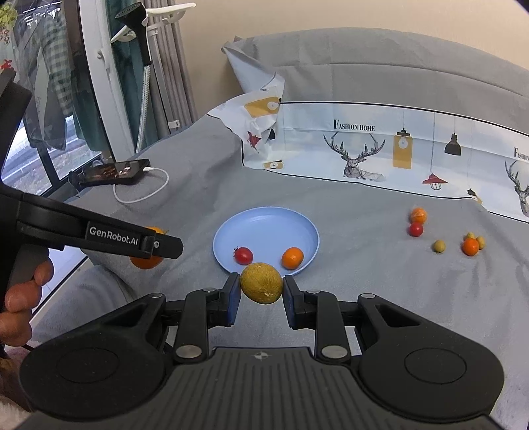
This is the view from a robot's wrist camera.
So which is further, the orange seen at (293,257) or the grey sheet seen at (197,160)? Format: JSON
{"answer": "grey sheet"}
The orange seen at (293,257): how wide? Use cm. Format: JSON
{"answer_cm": 3}
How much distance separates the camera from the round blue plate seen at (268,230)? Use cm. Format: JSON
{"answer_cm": 50}
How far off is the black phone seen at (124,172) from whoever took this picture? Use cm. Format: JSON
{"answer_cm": 42}
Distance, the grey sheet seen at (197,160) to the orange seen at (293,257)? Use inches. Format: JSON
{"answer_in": 12}
